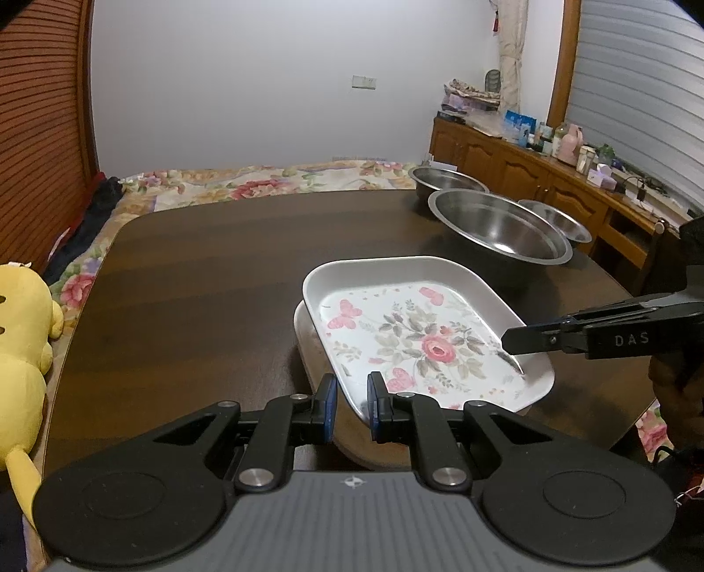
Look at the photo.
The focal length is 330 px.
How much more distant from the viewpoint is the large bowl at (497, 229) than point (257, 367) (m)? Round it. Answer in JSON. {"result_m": 0.18}
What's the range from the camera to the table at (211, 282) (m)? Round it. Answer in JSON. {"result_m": 0.28}
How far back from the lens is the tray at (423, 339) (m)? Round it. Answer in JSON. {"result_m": 0.21}
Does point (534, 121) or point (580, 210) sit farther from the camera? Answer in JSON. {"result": "point (534, 121)"}
